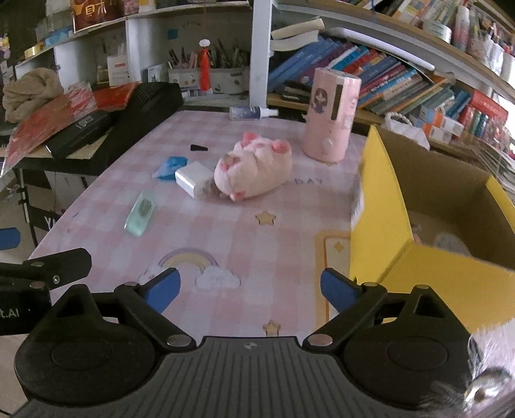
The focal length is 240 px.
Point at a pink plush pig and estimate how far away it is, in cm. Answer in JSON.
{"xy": [254, 171], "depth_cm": 29.8}
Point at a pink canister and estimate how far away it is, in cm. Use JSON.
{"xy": [331, 116], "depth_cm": 36.4}
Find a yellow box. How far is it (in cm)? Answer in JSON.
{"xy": [380, 221], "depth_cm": 19.3}
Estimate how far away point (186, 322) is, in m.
0.204
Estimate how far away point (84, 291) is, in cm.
7.1
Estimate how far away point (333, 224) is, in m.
0.309
